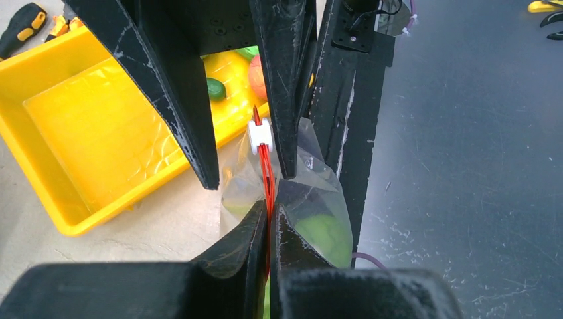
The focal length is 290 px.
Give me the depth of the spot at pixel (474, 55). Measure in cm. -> 52.3
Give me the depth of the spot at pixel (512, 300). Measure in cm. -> 41.3
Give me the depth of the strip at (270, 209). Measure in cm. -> 12.9
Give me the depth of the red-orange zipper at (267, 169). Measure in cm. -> 13.1
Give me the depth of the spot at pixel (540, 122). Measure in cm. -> 50.0
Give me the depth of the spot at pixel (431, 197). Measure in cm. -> 44.2
